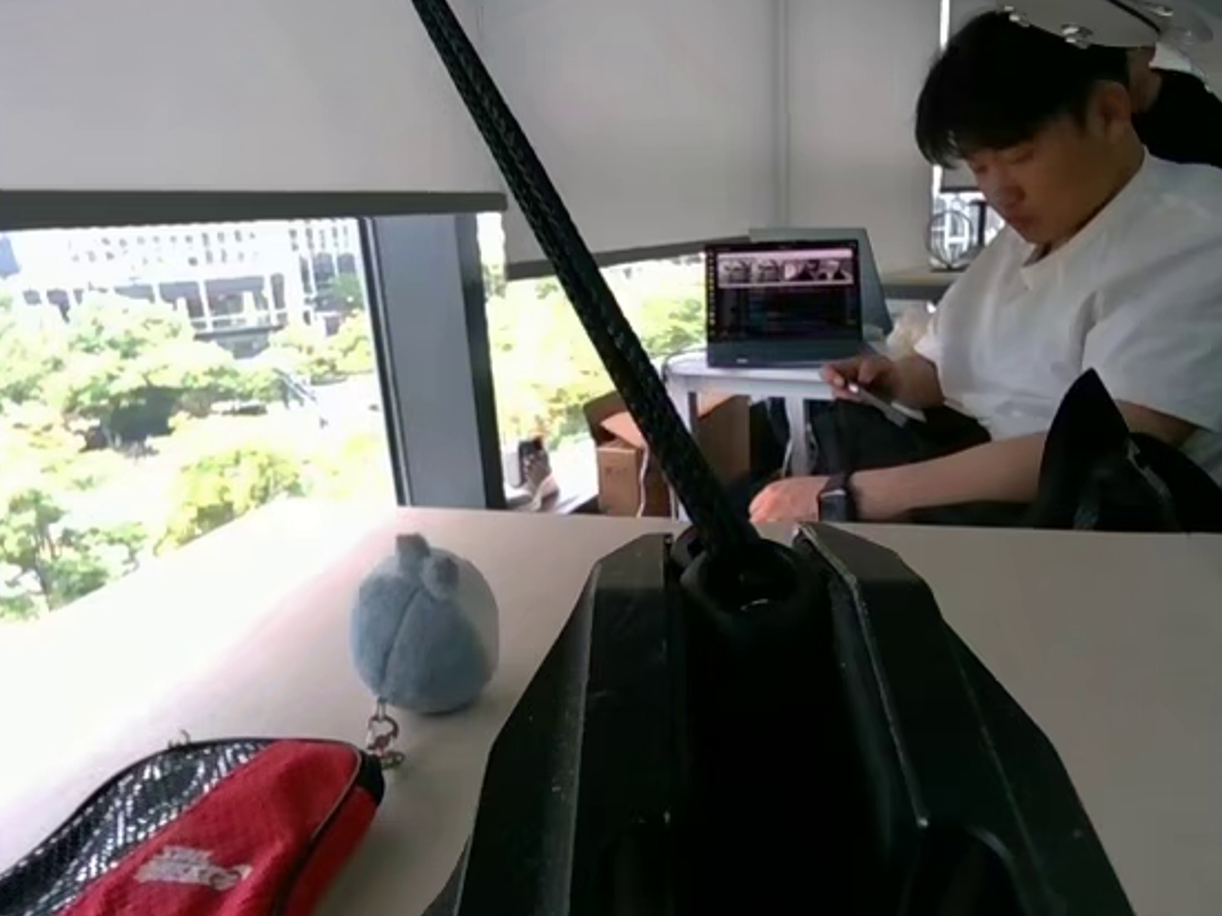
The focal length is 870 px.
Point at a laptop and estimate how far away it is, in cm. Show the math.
Position in the image: (781, 298)
Edges: (709, 305), (862, 300)
Span in the image = sqrt((862 - 709)**2 + (305 - 300)**2) = 153 px
Actual span ~ 21.6 cm
Distance from the camera = focal length * actual span / span in the image = 870 * 21.6 / 153 = 122.8 cm
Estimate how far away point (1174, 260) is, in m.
0.841
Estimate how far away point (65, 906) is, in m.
0.271
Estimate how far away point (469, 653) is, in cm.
38.3
